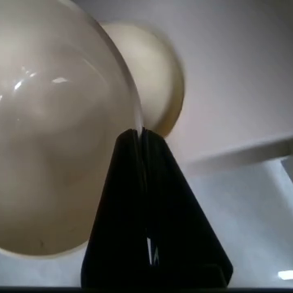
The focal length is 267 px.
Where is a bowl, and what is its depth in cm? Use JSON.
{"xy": [15, 139], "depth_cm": 18.8}
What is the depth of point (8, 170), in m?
0.183
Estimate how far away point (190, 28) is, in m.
0.241
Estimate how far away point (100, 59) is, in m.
0.157
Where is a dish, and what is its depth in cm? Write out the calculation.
Position in the image: (151, 69)
Opposite edges: (131, 22), (174, 123)
Apparent size = √((174 − 131)² + (123 − 22)²) = 110 px
True size ≈ 10.6 cm
Depth = focal length × true size / apparent size = 267 × 10.6 / 110 = 25.7 cm
